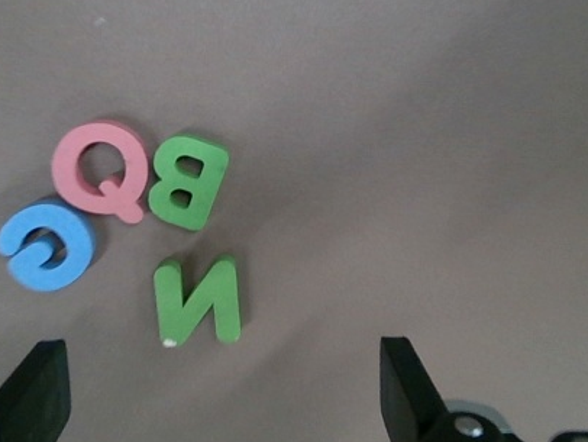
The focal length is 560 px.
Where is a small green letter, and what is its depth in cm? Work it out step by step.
Position in the image: (217, 290)
Endpoints: (157, 304), (238, 298)
Apparent size = sqrt((238 - 157)^2 + (304 - 298)^2) = 81 px
Actual size: about 2.9 cm
Depth = focal length * actual size / apparent size = 560 * 2.9 / 81 = 20.0 cm
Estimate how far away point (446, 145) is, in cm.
21.0
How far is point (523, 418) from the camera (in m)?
0.230
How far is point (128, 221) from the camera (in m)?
0.199
